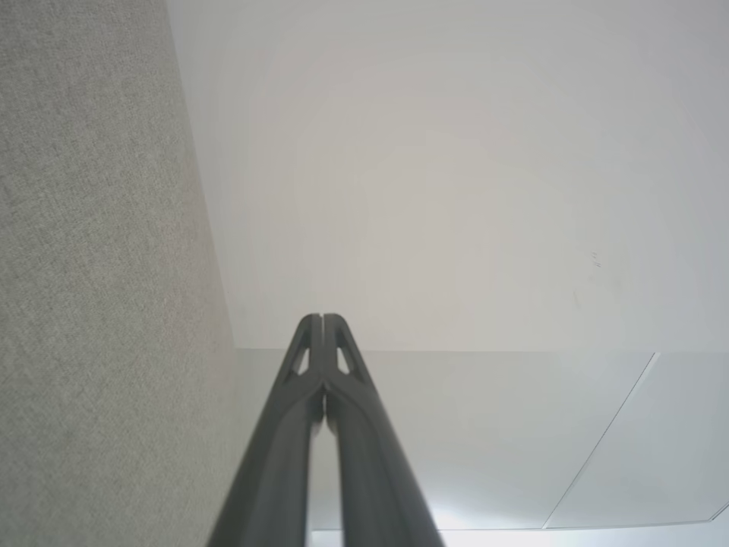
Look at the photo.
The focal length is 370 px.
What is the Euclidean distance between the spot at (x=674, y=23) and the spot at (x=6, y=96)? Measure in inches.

Around 25.6 in, point to point.

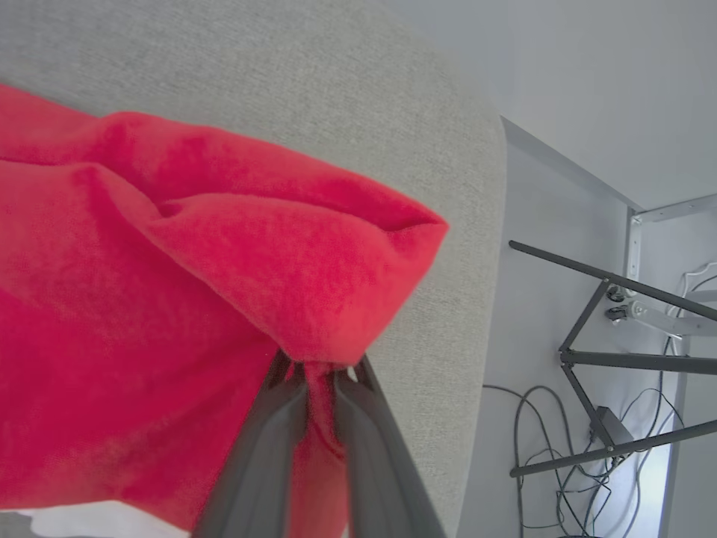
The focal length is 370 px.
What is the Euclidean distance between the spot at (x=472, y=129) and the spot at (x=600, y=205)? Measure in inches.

Around 38.3 in, point to point.

